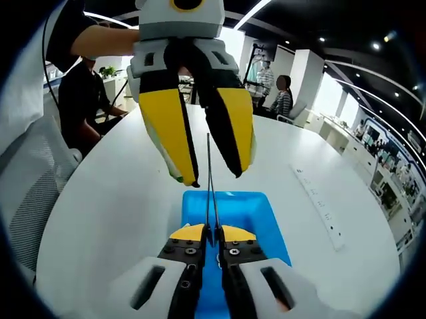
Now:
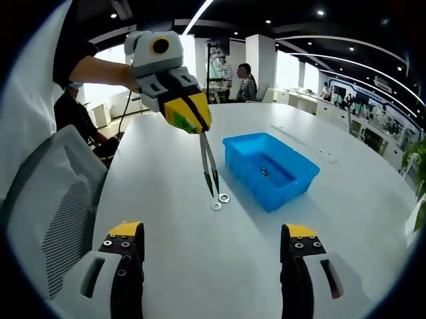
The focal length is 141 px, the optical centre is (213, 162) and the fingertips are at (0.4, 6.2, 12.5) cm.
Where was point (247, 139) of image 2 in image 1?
[232, 199]
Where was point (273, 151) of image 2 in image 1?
[259, 217]
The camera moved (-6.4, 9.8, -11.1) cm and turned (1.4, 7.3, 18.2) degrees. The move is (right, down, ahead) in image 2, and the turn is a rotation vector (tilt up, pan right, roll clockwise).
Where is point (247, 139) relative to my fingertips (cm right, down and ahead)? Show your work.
Match in image 1: (232, 199)
Lens distortion: small
With the camera's turn undone = (232, 199) rotated by (-1.4, -7.3, -18.2) degrees = (225, 197)
Shift in y = 197 - 139 = 58 px
Pixels from centre = 197 - 162 = 35 px
Depth = (focal length * move down - pixels from centre * move ahead) / shift = (141 * 9.8 - 35 * (-11.1)) / 58 = (1381.8 - (-388.5)) / 58 = 1770.3 / 58 = 30.5 cm
Right of the camera ~ 7.6 cm
Down from the camera ~ -5.1 cm
Offset = (right, down, depth) - fingertips = (7.6, -5.1, 30.5) - (0.4, 6.2, 12.5) = (7.2, -11.3, 18.0) cm
Between the fingers? no
